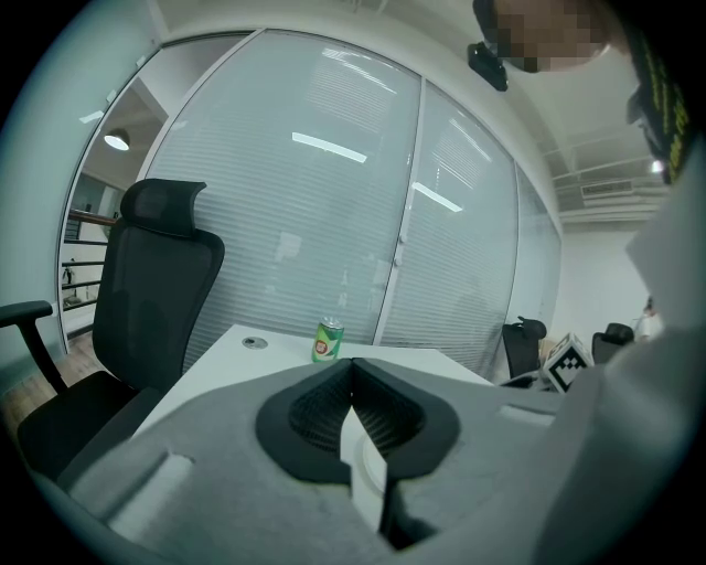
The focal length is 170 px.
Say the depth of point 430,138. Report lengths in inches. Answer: Approximately 25.8in.
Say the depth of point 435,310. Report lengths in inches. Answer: Approximately 29.2in.
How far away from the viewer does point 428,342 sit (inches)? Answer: Approximately 29.6in.
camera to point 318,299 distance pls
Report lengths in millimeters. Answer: Approximately 578mm.
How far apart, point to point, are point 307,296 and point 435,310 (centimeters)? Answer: Approximately 58.5cm.
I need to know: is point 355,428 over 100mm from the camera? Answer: Yes.
